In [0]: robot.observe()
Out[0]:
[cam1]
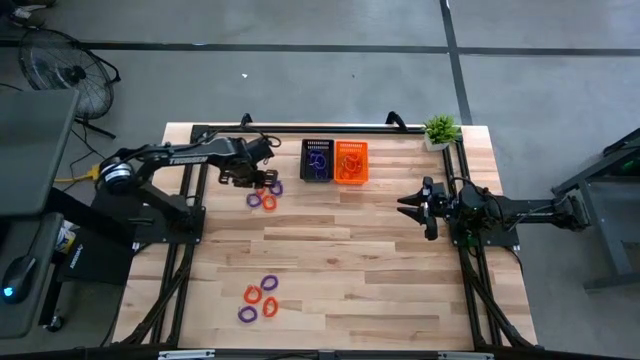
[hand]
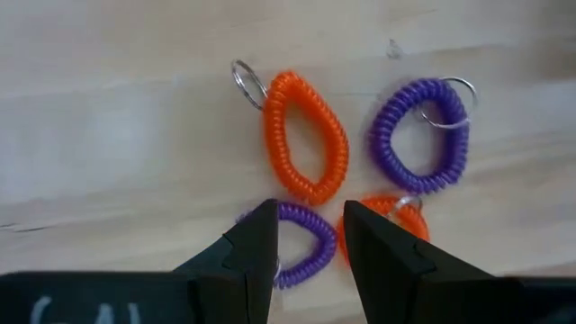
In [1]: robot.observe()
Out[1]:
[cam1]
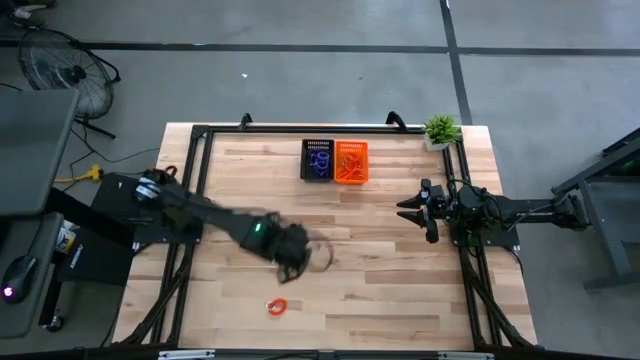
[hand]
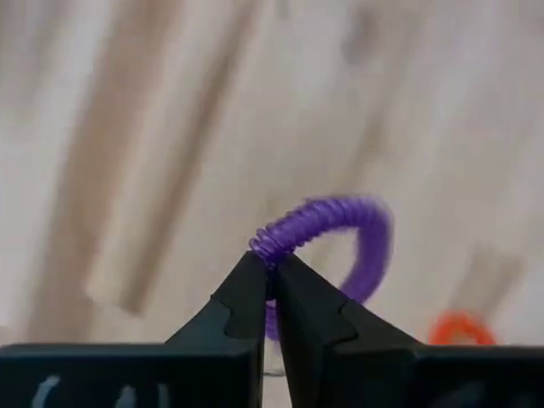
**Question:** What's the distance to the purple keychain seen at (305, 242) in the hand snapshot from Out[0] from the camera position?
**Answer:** 6.4 inches

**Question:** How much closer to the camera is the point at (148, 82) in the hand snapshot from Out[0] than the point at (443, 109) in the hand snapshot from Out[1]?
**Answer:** 4.3 inches

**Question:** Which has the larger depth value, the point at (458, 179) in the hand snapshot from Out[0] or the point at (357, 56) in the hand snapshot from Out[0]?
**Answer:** the point at (458, 179) in the hand snapshot from Out[0]

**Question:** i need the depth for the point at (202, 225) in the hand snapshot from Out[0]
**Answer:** 6.0 inches

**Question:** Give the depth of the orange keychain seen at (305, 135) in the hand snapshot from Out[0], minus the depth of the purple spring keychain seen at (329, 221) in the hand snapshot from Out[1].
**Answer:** 1.4 inches

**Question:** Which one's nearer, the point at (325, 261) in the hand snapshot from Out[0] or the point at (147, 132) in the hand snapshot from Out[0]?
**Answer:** the point at (147, 132) in the hand snapshot from Out[0]

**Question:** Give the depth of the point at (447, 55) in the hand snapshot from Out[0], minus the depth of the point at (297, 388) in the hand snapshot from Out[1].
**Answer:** 2.6 inches

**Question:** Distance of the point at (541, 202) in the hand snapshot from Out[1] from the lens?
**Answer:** 9.6 inches

